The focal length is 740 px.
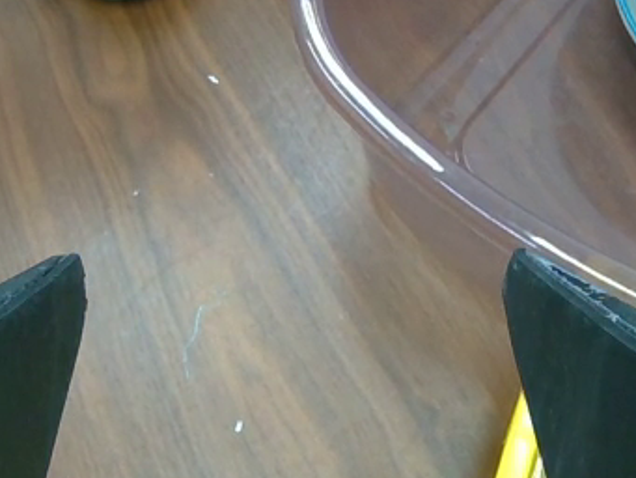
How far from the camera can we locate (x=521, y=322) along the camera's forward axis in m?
0.141

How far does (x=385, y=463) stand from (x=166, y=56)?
284 millimetres

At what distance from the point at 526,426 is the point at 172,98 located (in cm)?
28.7

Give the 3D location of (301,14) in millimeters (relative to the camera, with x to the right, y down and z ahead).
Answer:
(-7, -88, 283)

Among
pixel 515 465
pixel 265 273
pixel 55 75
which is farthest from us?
pixel 55 75

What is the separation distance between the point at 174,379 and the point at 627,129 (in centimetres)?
29.3

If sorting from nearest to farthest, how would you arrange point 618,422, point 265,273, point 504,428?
point 618,422, point 504,428, point 265,273

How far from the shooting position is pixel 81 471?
386 mm

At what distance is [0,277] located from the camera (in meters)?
0.430

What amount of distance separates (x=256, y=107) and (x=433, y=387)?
198 mm

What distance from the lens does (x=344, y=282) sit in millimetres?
409

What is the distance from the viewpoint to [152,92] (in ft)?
1.523

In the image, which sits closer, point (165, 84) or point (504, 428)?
point (504, 428)

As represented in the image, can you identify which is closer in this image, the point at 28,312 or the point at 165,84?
the point at 28,312

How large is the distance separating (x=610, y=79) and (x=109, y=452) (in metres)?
0.356

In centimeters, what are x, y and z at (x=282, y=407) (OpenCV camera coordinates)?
(-1.9, 8.7, 38.9)

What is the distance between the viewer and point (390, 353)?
0.393 m

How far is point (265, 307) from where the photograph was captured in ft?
1.339

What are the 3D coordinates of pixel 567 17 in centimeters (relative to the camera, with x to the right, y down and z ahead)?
(15.7, -13.9, 45.6)

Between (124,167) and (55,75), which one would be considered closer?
(124,167)

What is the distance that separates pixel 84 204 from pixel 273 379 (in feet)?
0.519

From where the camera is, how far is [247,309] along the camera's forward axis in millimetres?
409

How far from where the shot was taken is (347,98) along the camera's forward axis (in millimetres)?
269
